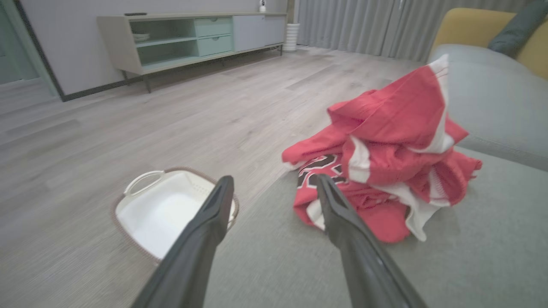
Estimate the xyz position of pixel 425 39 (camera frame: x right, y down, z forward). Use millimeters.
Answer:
(2103, -1716, 2804)

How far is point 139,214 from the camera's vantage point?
556mm

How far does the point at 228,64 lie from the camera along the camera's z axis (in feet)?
7.826

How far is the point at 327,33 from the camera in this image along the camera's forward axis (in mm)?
3423

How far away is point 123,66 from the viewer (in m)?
1.526

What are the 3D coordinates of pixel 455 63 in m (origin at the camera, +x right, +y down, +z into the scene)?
(1.006, -0.555, 1.113)

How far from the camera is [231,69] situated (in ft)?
7.221

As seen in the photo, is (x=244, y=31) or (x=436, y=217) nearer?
(x=436, y=217)

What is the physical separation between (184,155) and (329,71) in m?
1.945

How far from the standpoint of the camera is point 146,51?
1.679 m

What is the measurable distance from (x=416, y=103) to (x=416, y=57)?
368.9 cm

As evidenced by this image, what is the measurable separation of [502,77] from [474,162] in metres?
1.018

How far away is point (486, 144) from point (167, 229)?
2.686ft

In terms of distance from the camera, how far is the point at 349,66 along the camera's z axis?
252.9 centimetres

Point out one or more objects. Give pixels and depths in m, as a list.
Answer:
- garment (385, 158): 0.197 m
- basket (162, 209): 0.598 m

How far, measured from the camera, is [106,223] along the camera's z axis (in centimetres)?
65.6

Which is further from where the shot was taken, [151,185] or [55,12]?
[55,12]

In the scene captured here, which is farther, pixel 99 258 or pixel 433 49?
pixel 433 49
